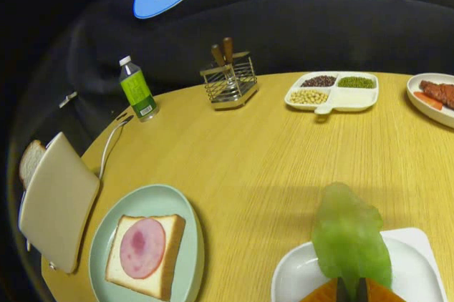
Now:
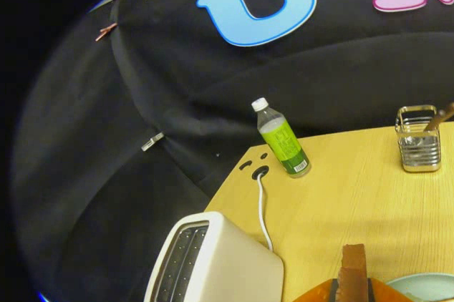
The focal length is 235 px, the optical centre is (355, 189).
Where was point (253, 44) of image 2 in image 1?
[149, 16]
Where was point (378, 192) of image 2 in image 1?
[183, 128]
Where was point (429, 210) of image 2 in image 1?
[208, 140]
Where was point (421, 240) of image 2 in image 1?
[185, 164]
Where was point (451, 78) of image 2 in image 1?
[295, 31]
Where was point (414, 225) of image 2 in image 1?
[188, 153]
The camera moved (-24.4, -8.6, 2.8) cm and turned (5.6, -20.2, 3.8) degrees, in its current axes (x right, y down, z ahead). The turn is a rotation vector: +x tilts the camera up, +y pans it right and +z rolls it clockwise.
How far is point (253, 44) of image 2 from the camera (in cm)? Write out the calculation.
In image 1: (149, 16)
Lens distortion: too large to triangulate
Estimated depth ≈ 46.4 cm
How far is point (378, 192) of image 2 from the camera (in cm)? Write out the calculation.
In image 1: (183, 128)
Lens distortion: too large to triangulate
Estimated depth ≈ 44.0 cm
